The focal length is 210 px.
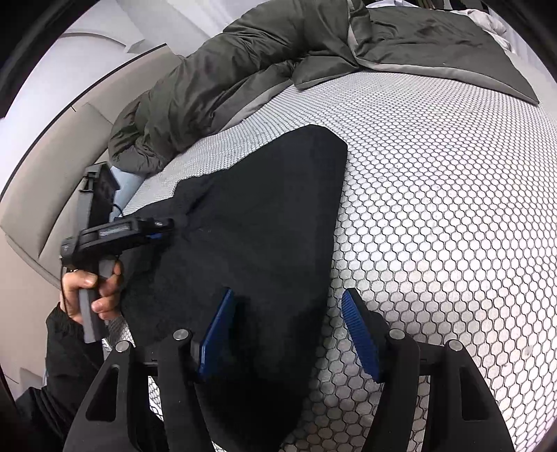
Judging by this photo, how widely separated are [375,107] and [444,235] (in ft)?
0.833

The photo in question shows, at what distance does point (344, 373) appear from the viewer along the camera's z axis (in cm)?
11.4

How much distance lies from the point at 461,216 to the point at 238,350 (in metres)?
0.198

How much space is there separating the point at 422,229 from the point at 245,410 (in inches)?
7.17

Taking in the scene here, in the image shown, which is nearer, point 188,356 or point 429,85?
point 188,356

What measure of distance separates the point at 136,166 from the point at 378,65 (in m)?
0.877

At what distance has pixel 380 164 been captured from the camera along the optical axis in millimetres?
203

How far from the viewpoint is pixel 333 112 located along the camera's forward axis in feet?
1.054

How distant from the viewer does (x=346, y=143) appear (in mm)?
249

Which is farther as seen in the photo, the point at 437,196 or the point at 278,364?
the point at 437,196

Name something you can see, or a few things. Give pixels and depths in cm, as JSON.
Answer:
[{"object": "rumpled dark grey duvet", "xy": [216, 87], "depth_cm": 53.0}]

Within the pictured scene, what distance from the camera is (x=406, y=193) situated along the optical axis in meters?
0.170

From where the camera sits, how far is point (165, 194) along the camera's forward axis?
49.8 cm

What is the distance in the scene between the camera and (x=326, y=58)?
0.453 m

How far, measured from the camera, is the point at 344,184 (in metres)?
0.209

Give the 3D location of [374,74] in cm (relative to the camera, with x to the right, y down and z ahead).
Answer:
(21.4, -39.2, 37.4)

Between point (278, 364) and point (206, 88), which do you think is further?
point (206, 88)

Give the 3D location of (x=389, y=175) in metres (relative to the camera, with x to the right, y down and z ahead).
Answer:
(0.105, -0.062, 0.191)
